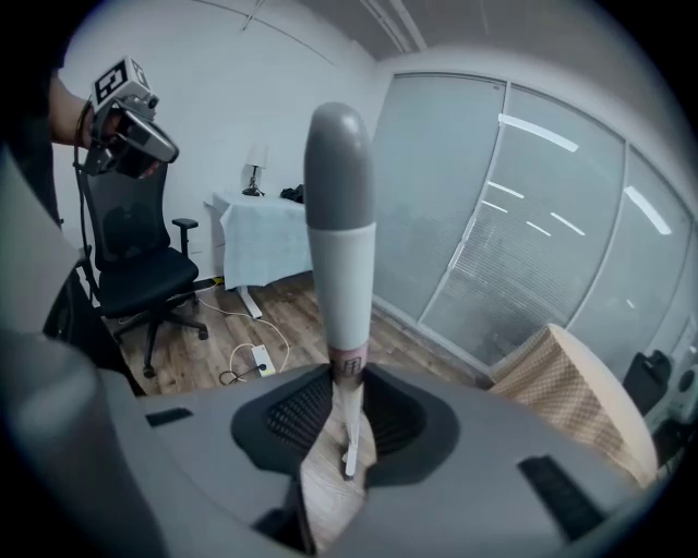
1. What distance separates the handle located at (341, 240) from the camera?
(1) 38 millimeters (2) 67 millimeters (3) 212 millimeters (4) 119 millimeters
2
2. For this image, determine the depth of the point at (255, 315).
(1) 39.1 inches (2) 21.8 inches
1
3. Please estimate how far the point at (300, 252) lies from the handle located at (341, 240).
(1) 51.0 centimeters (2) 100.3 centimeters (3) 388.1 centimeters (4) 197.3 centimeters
2
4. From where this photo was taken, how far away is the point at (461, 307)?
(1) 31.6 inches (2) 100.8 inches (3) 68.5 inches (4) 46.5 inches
4
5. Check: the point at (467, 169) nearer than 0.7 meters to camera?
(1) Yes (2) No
2
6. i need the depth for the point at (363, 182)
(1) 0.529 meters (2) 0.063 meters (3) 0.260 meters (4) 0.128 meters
2
